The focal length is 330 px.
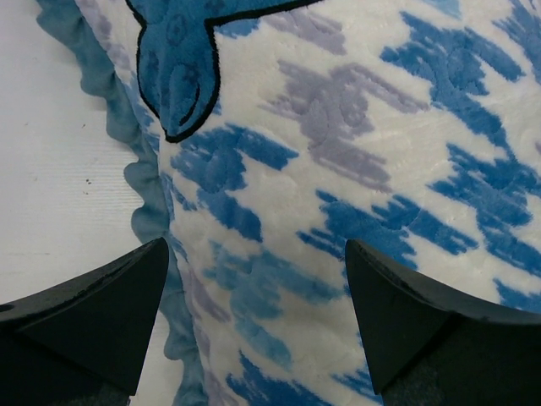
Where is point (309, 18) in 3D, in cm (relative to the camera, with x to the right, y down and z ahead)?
(2.0, -9.2, 16.4)

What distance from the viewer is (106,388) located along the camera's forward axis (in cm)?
9.5

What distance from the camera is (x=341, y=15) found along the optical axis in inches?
6.61

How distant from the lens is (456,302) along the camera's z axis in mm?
78

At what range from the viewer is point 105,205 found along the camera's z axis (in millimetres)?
306

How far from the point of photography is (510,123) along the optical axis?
0.612ft

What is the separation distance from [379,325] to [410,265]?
0.226ft

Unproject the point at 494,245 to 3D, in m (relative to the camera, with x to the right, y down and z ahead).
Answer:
(0.121, 0.022, 0.178)

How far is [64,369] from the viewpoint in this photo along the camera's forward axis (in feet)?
0.251

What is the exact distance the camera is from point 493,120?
0.183m

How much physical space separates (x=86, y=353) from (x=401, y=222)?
0.142 meters

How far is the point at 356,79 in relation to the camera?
16.7 centimetres

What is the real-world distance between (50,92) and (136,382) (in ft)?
0.951

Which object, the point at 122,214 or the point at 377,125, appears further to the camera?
the point at 122,214

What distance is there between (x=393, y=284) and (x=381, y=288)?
0.011m

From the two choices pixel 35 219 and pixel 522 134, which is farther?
pixel 35 219

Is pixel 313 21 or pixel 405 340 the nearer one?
pixel 405 340

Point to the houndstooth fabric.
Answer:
[338, 195]
